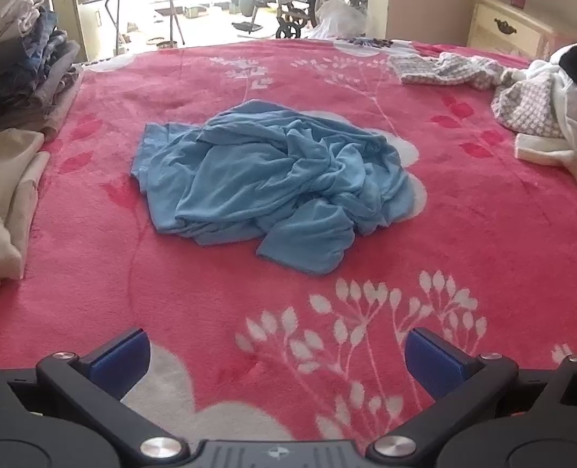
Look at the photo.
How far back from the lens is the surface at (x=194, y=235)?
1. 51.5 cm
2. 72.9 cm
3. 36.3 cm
3. 36.3 cm
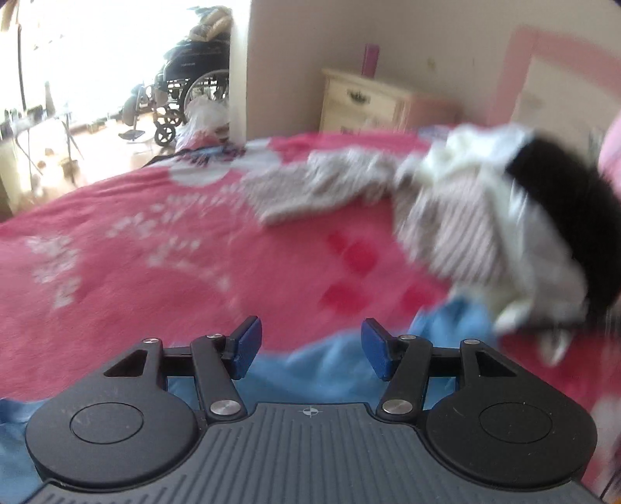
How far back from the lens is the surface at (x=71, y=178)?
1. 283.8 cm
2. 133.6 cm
2. 133.6 cm
